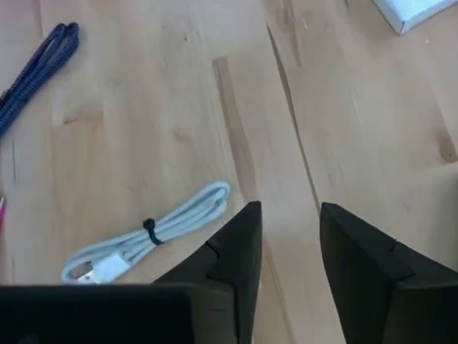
[request] How far must the fingertips go to be at the white box at (409,4)?
1) 338 mm 2) 161 mm 3) 77 mm 4) 708 mm
[reply] 2
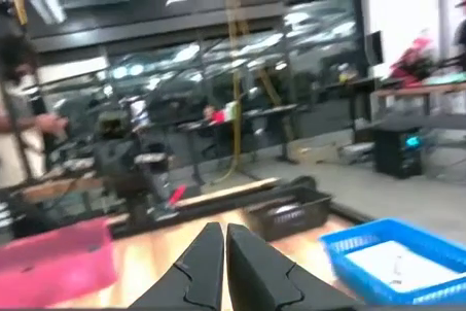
[request] How far must the fingertips go to be at the blue bin at (463,289)?
1) 696 mm 2) 1435 mm 3) 338 mm
[reply] 3
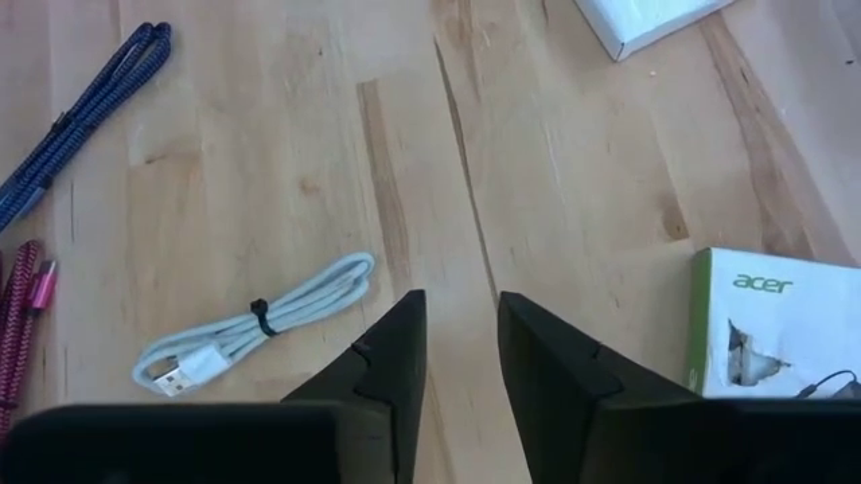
[request] How far must the fingertips go to be at the white box at (632,22)?
1) 352 mm 2) 161 mm
[reply] 2
